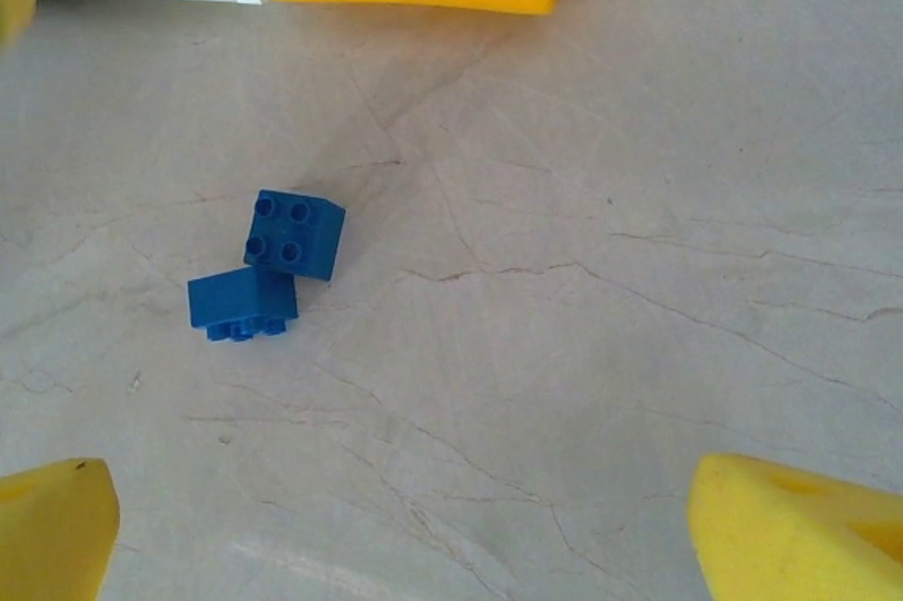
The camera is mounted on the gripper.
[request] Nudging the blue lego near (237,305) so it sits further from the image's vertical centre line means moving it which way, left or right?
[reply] left
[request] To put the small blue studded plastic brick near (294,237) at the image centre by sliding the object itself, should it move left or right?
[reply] right
